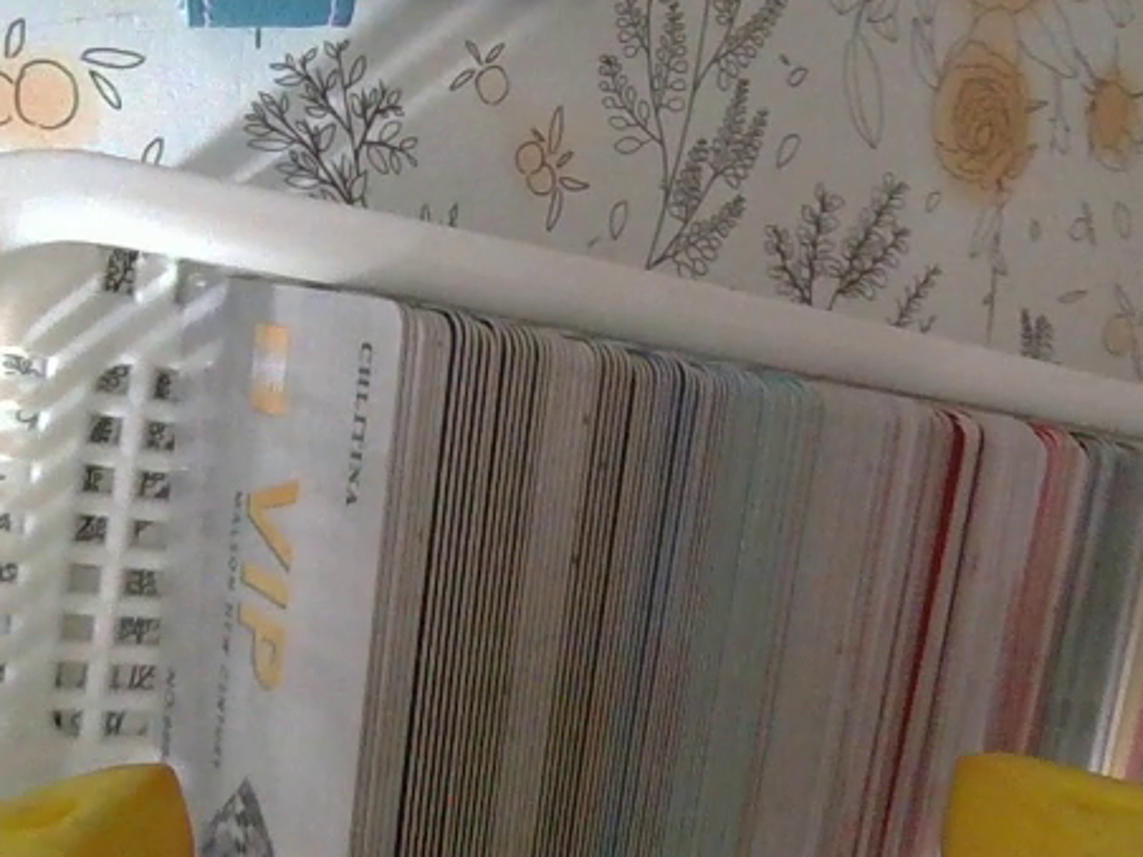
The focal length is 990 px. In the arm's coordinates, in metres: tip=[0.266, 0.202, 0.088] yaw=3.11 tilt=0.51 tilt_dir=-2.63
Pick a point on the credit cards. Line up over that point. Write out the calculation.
Credit cards: at (704, 686)
Where the gripper would land: (493, 724)
Offset right in the image ≈ 0.027 m
Offset up in the image ≈ 0.000 m
Image right, in the arm's axes = (cos(yaw), sin(yaw)) = (cos(3.11), sin(3.11)) = (-1.000, 0.032)
Image up, in the arm's axes = (-sin(yaw), cos(yaw)) = (-0.032, -1.000)
Move = offset right × image right + offset up × image up = 0.027 × (-1.000, 0.032) + 0.000 × (-0.032, -1.000) = (-0.027, 0.001) m
Target = tip + move = (0.266, 0.202) + (-0.027, 0.001) = (0.239, 0.203) m
Distance to move = √((-0.027)² + 0.001²) = 0.027 m
Lined up to begin with (within 0.02 m)? 0.027 ≥ 0.02, so no
